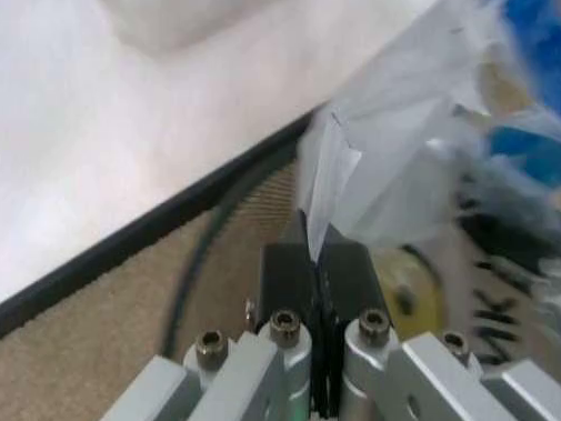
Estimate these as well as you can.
Measured from the camera, the closer of the spot at pixel 172,13 and the spot at pixel 294,57 is the spot at pixel 172,13.
Measured from the camera, the closer of the spot at pixel 352,270 and the spot at pixel 283,384 is the spot at pixel 283,384.
Measured from the camera, the closer of the spot at pixel 147,10 and the spot at pixel 400,361 is the spot at pixel 400,361.
